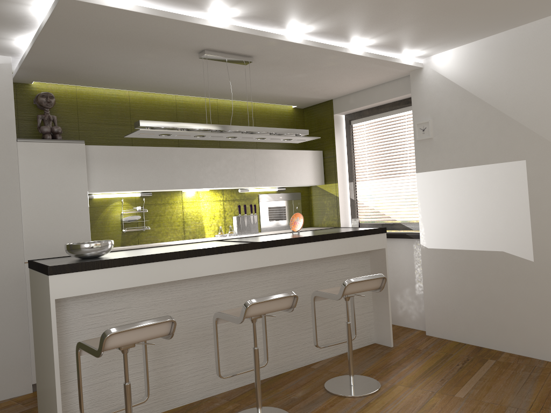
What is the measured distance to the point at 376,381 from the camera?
3648mm

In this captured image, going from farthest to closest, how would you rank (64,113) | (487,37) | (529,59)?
(64,113) > (487,37) > (529,59)

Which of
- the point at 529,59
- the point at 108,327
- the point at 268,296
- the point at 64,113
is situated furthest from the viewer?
the point at 64,113

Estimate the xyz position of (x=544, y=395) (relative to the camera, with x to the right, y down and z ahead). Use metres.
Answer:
(1.83, 1.29, 3.24)

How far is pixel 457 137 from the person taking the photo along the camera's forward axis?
14.5 feet

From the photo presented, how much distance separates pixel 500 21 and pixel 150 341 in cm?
362

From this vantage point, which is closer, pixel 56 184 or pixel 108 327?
pixel 108 327

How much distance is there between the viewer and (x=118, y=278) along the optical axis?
3.01 meters

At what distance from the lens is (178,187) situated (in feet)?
16.0

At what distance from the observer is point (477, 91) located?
4251 mm

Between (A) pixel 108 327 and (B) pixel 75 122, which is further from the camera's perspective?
(B) pixel 75 122

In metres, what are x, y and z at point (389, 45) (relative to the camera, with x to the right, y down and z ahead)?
(1.01, -1.42, 4.21)

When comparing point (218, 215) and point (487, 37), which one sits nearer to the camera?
point (487, 37)

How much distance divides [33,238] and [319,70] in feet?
9.67

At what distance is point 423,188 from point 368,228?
72cm

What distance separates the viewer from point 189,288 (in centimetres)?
352

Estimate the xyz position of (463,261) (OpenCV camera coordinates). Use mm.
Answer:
(1750, 515, 4453)

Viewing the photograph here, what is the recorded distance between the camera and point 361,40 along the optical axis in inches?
158

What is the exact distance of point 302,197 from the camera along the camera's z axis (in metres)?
6.27

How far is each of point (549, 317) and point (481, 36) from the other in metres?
2.42

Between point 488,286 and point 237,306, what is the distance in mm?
2259

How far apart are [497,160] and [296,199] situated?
8.72 ft

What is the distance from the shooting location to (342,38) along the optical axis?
3968mm
